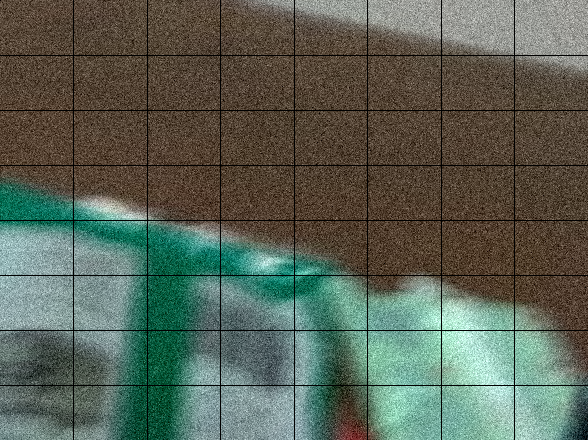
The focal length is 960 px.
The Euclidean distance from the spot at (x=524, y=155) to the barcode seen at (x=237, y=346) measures 29cm.
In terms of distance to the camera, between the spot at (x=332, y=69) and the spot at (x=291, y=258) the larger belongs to the spot at (x=332, y=69).
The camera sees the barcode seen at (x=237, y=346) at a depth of 34cm.
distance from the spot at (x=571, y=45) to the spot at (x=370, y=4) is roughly 14cm
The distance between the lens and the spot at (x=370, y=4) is 65cm.
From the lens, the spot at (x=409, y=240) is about 47cm away.
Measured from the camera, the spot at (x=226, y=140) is 49cm away.
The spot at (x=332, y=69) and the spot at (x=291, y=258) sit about 24cm from each other.
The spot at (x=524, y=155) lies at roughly 57cm from the camera.
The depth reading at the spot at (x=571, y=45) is 69cm.
